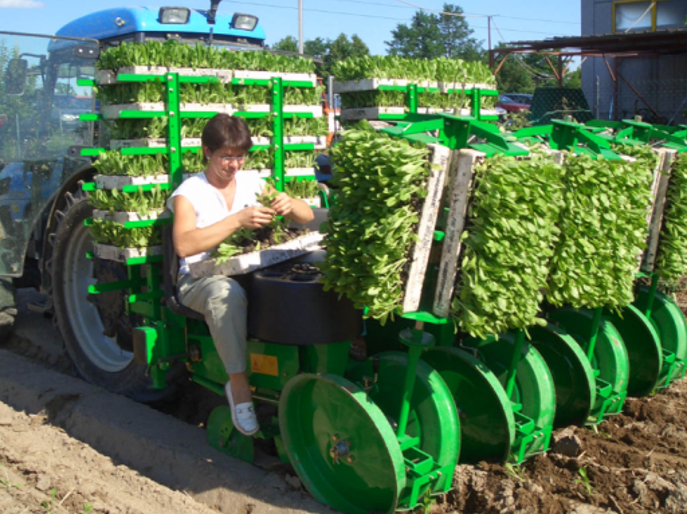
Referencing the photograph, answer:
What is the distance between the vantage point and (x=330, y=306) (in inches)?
138

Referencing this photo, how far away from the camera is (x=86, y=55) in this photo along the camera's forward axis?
5615mm

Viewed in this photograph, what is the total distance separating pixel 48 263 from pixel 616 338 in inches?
155

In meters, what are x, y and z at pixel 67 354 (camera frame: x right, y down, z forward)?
(-2.09, 0.74, 5.86)

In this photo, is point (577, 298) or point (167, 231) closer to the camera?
point (577, 298)

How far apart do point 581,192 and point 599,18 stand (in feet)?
43.9

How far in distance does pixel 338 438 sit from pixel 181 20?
432cm

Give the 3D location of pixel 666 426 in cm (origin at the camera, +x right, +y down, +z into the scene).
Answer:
(183, 96, 432)

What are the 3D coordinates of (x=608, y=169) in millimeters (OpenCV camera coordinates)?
(1256, -413, 3610)

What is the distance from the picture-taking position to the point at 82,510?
3672 mm

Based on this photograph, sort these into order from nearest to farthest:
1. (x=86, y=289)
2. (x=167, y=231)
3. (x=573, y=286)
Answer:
(x=573, y=286)
(x=167, y=231)
(x=86, y=289)

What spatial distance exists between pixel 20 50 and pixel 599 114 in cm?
1162

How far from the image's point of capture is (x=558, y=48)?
1365 centimetres

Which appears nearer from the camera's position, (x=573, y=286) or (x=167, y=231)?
(x=573, y=286)

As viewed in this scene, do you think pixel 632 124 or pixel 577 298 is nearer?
pixel 577 298

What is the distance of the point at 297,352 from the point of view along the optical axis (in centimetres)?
378

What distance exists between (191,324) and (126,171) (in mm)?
933

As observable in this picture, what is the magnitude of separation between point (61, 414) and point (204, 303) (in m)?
1.83

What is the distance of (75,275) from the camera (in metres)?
5.56

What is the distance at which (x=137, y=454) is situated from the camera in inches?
175

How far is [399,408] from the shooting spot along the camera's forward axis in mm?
3603

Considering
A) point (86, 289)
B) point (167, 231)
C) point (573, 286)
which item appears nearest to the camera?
point (573, 286)

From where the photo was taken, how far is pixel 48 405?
16.9 feet
